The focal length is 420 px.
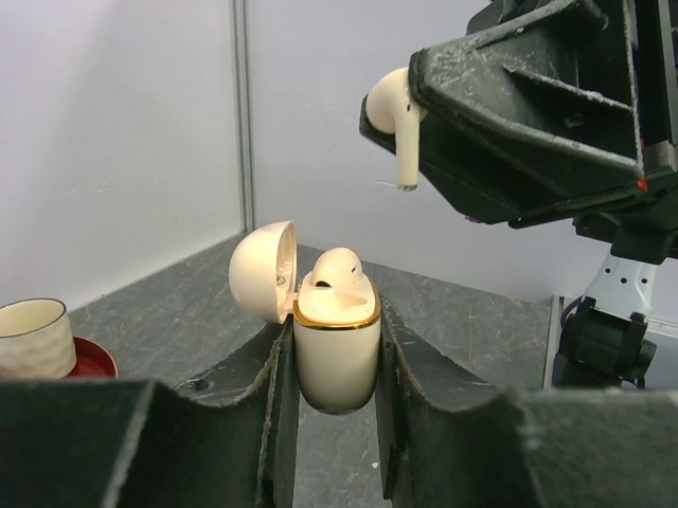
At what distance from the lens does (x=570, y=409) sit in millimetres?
33

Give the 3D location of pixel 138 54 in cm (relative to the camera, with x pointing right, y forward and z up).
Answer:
(-35.9, 71.3, 35.1)

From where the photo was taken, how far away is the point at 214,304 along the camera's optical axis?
717 millimetres

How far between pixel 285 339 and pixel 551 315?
0.731 metres

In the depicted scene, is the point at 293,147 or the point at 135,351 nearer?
the point at 135,351

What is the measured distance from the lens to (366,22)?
77.6 centimetres

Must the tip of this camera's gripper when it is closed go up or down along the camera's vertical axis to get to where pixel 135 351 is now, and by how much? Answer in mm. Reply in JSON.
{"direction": "down", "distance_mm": 118}

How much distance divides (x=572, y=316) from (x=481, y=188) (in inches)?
15.91

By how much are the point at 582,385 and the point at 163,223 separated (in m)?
0.775

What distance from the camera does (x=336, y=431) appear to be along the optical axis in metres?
0.477

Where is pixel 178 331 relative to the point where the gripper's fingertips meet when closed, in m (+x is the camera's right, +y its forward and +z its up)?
(-0.255, 0.487, -0.098)

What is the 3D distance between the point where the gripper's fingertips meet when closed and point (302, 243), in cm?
87.7

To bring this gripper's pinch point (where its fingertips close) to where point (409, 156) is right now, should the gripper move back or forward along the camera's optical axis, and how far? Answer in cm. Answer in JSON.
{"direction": "back", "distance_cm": 4.4}

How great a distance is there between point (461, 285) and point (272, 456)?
82.3 cm

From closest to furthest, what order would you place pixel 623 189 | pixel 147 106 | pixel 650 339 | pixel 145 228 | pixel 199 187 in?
pixel 623 189
pixel 650 339
pixel 147 106
pixel 145 228
pixel 199 187

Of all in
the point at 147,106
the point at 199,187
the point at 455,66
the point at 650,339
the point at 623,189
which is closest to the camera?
the point at 455,66

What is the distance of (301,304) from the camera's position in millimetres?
107

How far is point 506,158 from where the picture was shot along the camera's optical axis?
0.393 feet

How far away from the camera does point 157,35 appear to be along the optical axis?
73.8cm

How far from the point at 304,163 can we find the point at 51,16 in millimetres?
501

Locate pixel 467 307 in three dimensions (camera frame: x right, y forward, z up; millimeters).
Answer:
(220, 744, -92)

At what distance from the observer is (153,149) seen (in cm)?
78.3

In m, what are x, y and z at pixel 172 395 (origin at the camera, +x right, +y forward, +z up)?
(-0.017, 0.040, -0.013)

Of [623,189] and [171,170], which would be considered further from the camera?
[171,170]

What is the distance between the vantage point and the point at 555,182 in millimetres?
130

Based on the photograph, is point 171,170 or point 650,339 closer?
point 650,339

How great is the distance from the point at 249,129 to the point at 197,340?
21.74 inches
